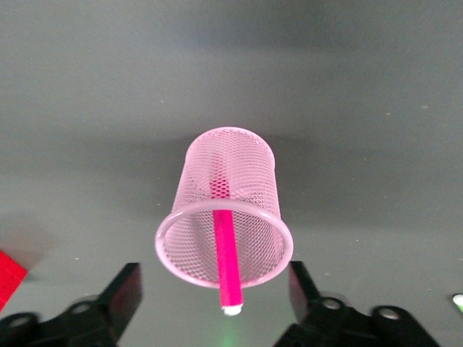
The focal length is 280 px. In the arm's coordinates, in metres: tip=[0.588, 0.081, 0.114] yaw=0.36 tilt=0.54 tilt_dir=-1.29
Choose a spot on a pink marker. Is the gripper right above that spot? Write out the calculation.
Pink marker: pixel (226, 259)
Going straight down, the gripper lands at: (221, 234)
Gap right in the image ≈ 0.005 m
Gap up in the image ≈ -0.013 m
Image right, in the arm's axes = (cos(yaw), sin(yaw)) = (cos(0.36), sin(0.36)) = (0.936, 0.352)
Image up, in the arm's axes = (-sin(yaw), cos(yaw)) = (-0.352, 0.936)
Move = gap right × image right + gap up × image up = 0.005 × (0.936, 0.352) + (-0.013) × (-0.352, 0.936) = (0.009, -0.010) m
New position = tip + move = (0.588, 0.081) + (0.009, -0.010) = (0.597, 0.071) m
Distance to move = √(0.009² + (-0.010)²) = 0.013 m
Lined up (within 0.02 m)? 0.013 < 0.02, so yes
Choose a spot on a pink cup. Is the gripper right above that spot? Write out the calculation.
Pink cup: pixel (239, 165)
Going straight down, the gripper lands at: (221, 234)
Gap right in the image ≈ 0.013 m
Gap up in the image ≈ 0.039 m
Image right, in the arm's axes = (cos(yaw), sin(yaw)) = (cos(0.36), sin(0.36)) = (0.936, 0.352)
Image up, in the arm's axes = (-sin(yaw), cos(yaw)) = (-0.352, 0.936)
Move = gap right × image right + gap up × image up = 0.013 × (0.936, 0.352) + 0.039 × (-0.352, 0.936) = (-0.002, 0.041) m
New position = tip + move = (0.588, 0.081) + (-0.002, 0.041) = (0.586, 0.122) m
Distance to move = √((-0.002)² + 0.041²) = 0.041 m
Lined up (within 0.02 m)? 0.041 ≥ 0.02, so no
